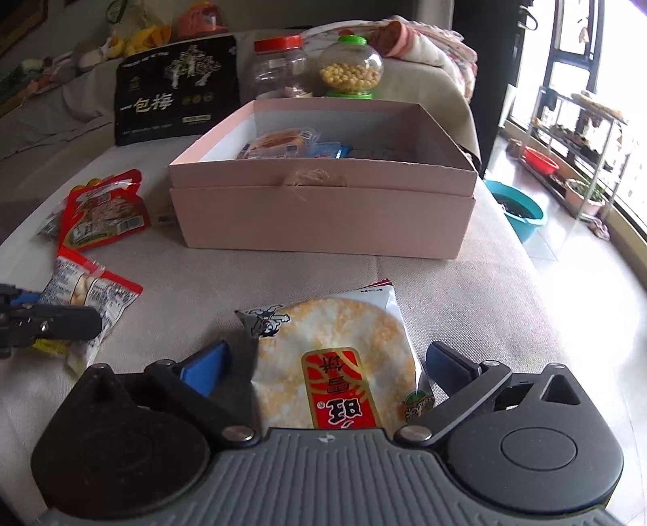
The point at column 274, row 186 appears at a camera distance of seventeen centimetres.
In this image, the depth of the point at column 259, row 82 is roughly thirty-five centimetres.
Looking through the camera, the point at column 396, row 177 is about sixteen centimetres away.
The point at column 329, row 350 sits twelve centimetres from the camera.
The vector from the point at column 515, row 415 to the point at column 259, row 82 has a length of forty-four centimetres.
Between the point at column 289, row 30 and the point at column 228, row 122, the greater distance from the camera belongs to the point at column 289, row 30.
The camera sees the point at column 515, row 415 at a depth of five centimetres.
